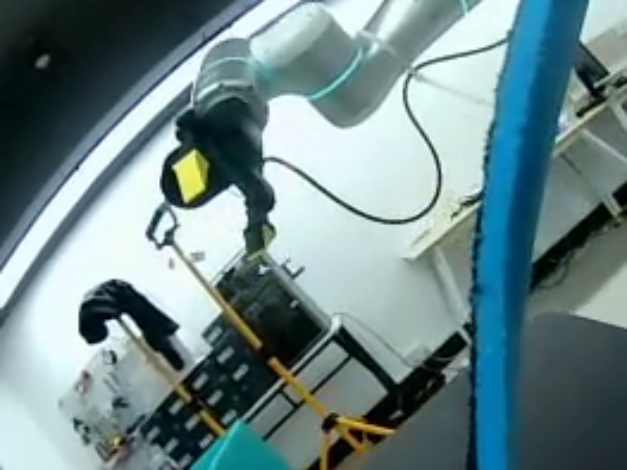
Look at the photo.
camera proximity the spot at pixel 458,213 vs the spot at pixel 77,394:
spot at pixel 458,213
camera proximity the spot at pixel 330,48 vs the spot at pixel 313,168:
spot at pixel 330,48
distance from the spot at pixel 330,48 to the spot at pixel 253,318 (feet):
7.4
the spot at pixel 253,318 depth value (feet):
9.0
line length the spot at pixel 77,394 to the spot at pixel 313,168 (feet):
7.6
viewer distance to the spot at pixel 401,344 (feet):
10.2
